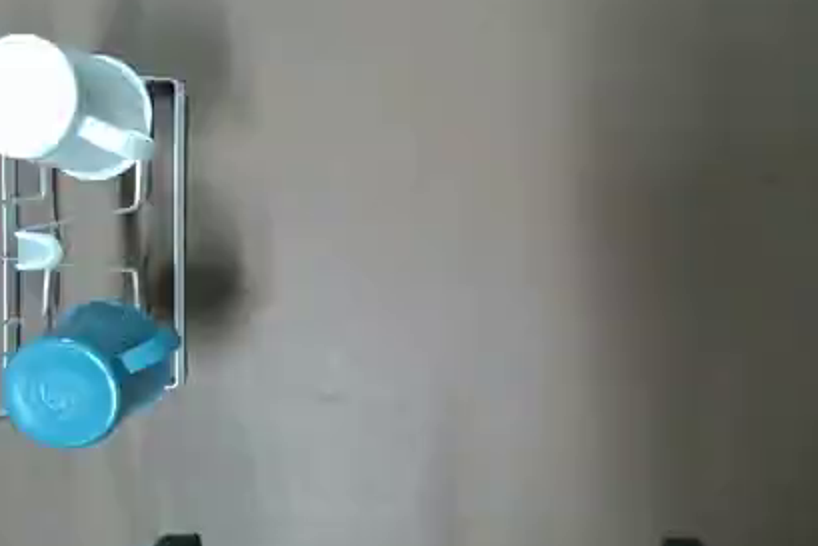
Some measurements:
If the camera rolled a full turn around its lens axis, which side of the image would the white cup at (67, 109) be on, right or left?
left
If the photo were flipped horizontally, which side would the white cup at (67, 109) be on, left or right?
right
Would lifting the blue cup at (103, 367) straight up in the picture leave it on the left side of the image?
yes
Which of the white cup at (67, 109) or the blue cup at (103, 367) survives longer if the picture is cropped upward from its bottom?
the white cup
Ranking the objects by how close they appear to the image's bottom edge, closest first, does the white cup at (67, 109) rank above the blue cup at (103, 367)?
no
